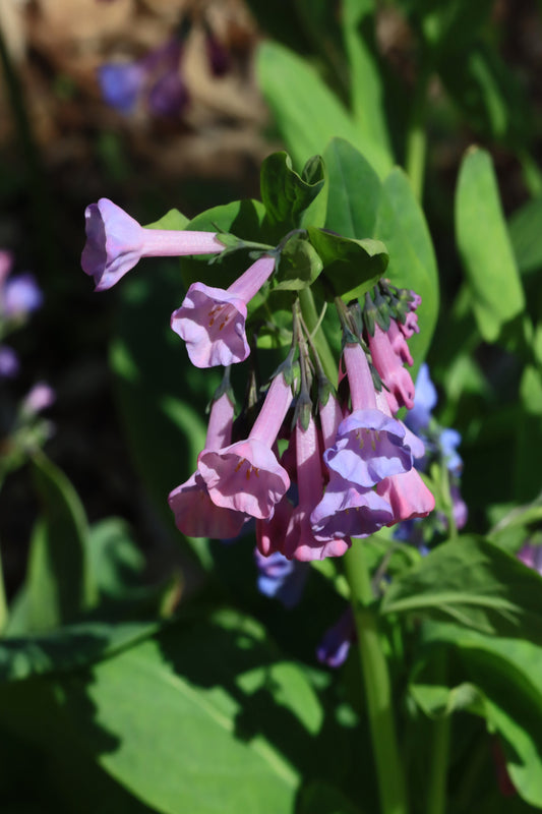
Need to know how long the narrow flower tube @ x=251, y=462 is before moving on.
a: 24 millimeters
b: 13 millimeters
a
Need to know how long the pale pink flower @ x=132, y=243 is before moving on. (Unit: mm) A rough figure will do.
23 millimeters
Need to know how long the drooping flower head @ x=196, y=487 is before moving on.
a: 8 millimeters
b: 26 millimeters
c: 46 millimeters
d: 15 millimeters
b
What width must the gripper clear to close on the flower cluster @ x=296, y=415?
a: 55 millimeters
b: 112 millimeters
a
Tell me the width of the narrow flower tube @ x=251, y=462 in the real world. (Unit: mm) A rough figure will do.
15 millimeters
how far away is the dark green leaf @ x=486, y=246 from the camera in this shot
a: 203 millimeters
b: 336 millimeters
b
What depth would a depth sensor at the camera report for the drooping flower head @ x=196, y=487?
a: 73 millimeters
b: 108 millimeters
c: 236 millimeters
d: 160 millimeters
c
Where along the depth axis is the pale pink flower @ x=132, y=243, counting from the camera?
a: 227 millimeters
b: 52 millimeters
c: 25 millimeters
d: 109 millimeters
a
